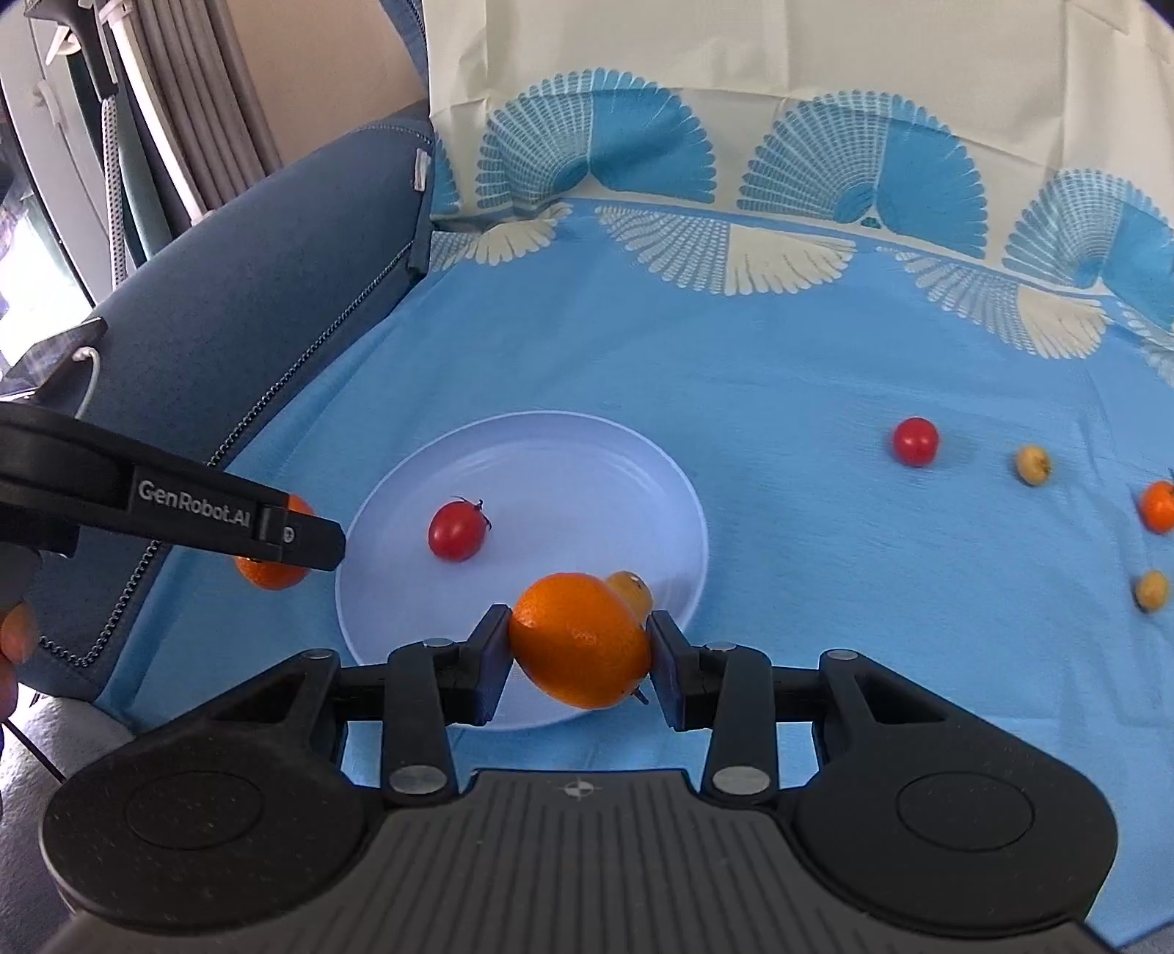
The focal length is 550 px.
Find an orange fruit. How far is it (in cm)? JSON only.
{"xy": [577, 637], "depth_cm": 12.0}
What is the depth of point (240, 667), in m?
0.26
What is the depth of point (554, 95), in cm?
45.5
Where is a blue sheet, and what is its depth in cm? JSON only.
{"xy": [980, 584], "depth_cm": 24.0}
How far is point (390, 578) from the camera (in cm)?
28.8
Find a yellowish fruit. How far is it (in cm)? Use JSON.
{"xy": [1033, 461], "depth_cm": 26.5}
